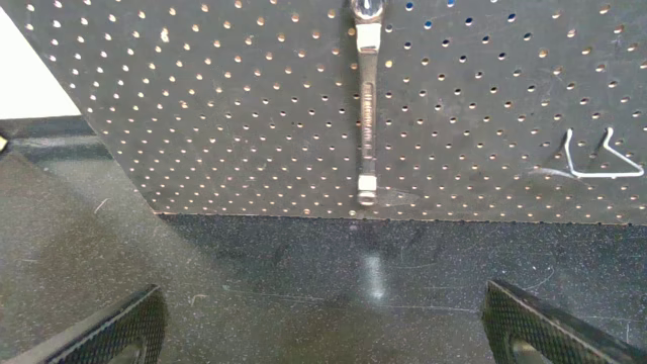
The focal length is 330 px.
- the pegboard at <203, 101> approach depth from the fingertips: 22 centimeters.
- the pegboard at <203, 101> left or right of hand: Left.
